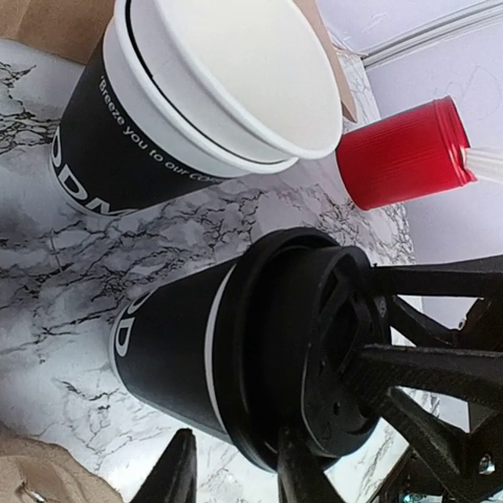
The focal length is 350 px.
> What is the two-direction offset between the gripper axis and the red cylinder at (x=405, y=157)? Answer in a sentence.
To point right at the red cylinder at (x=405, y=157), I need to shift 190 mm right and 43 mm up.
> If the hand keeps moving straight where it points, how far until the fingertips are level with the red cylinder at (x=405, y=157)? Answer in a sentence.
For the fingertips to be even with the red cylinder at (x=405, y=157), the arm must advance 304 mm.
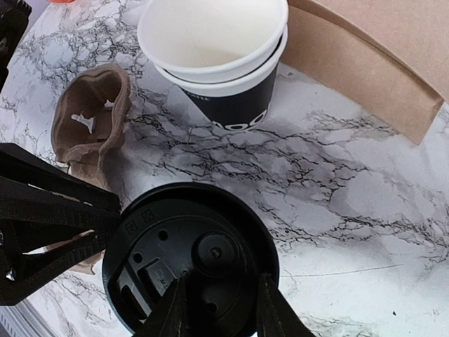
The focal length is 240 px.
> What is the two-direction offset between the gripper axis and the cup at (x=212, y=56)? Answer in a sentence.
To point right at the cup at (x=212, y=56), I need to shift 4 mm left and 88 mm up.
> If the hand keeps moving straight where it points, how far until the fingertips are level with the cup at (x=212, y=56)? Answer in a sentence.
For the fingertips to be even with the cup at (x=212, y=56), the arm must advance 66 mm.
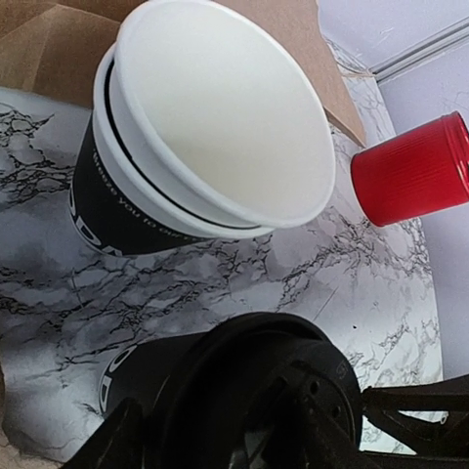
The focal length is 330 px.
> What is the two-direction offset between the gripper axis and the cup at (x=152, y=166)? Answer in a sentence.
To point right at the cup at (x=152, y=166), I need to shift 17 mm left and 70 mm up.
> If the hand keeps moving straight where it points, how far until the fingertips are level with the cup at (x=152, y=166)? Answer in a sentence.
For the fingertips to be even with the cup at (x=152, y=166), the arm must advance 21 mm.
